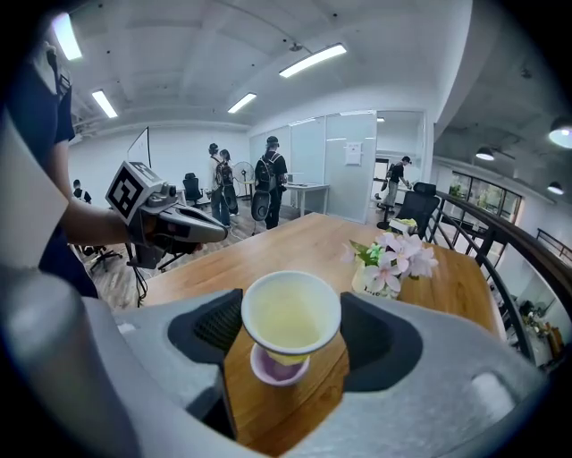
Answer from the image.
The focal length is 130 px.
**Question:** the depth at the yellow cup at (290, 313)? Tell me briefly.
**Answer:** 9 cm.

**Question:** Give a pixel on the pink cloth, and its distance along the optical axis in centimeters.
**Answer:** I don't see the pink cloth anywhere in the frame.

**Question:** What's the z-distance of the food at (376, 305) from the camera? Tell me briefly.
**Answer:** I'd need a view that shows the food, and this one doesn't.

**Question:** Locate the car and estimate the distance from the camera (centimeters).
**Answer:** I can't see the car here.

